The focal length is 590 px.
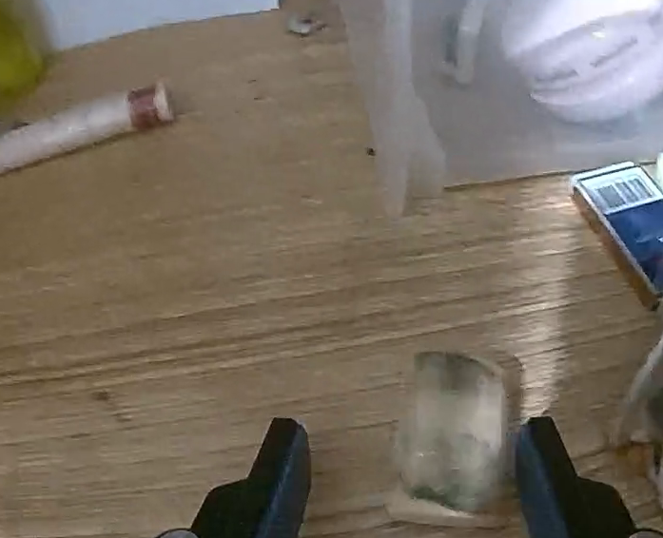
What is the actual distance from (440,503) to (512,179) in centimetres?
10.8

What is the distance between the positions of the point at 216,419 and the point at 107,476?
33mm

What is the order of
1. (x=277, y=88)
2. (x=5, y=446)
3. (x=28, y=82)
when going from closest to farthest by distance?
(x=5, y=446)
(x=277, y=88)
(x=28, y=82)

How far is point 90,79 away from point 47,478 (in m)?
0.180

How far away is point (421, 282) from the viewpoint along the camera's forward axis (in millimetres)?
161

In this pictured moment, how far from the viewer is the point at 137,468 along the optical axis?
136mm

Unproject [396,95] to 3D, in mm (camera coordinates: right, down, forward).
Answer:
(15, -43, 141)

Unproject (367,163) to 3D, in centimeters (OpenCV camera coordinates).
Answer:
(1.1, -3.5, 19.0)

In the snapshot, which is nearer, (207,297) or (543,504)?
(543,504)

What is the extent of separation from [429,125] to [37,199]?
144 millimetres

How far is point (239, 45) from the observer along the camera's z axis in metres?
0.244

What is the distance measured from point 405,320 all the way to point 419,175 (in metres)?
0.044

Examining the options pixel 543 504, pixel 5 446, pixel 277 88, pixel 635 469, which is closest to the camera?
pixel 543 504

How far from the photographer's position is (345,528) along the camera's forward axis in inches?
4.86

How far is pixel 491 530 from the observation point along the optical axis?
0.390 ft

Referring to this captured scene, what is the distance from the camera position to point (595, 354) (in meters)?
0.142

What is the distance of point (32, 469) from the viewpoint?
0.138 meters

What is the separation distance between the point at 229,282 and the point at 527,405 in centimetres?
8.9

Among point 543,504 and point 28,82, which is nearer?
point 543,504

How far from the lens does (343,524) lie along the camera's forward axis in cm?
12.4

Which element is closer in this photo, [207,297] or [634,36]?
[634,36]

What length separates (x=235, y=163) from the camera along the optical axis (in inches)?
7.75

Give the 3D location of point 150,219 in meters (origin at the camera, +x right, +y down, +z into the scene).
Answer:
(-0.060, -0.016, 0.186)
